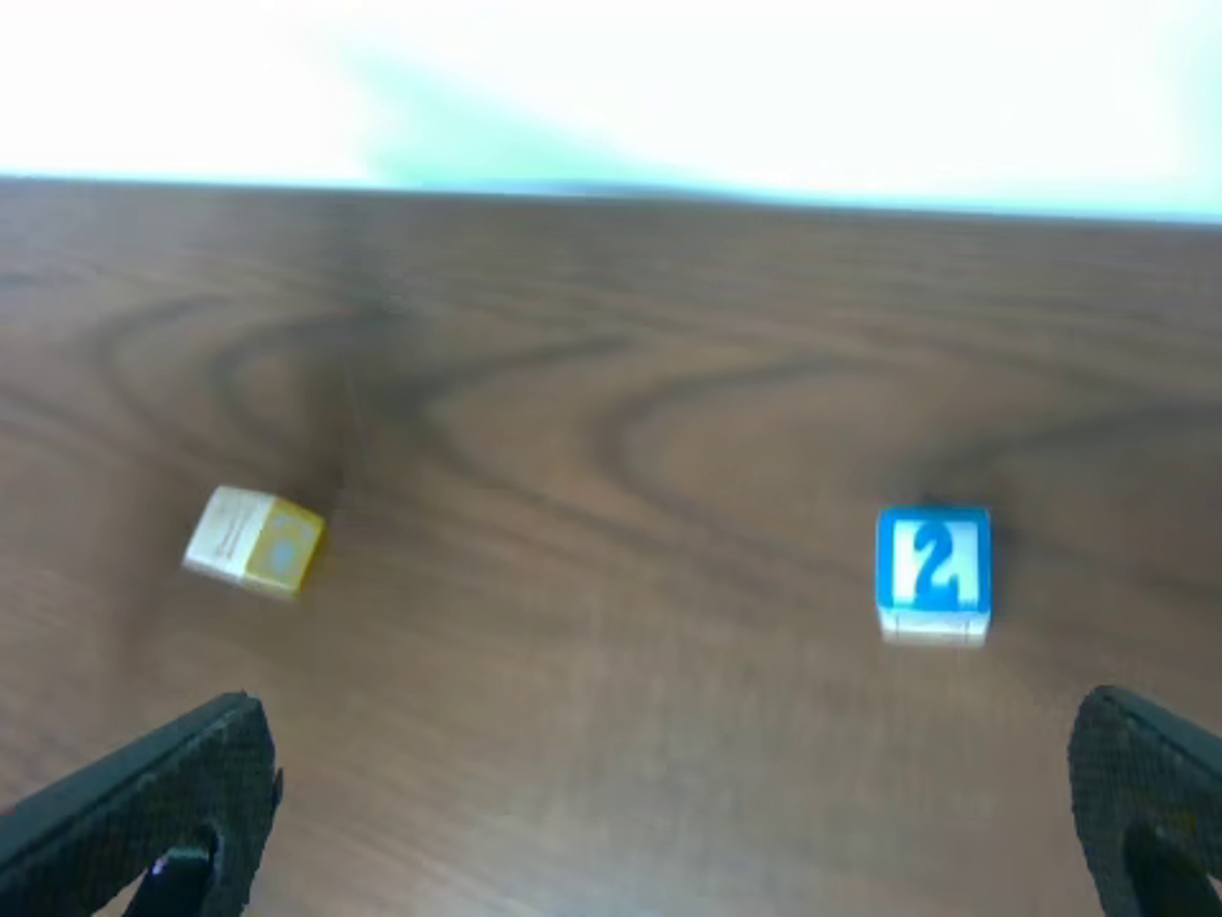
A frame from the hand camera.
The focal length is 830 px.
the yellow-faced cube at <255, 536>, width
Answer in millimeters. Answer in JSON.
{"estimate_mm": 42}

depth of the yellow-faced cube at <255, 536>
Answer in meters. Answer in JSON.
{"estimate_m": 0.301}

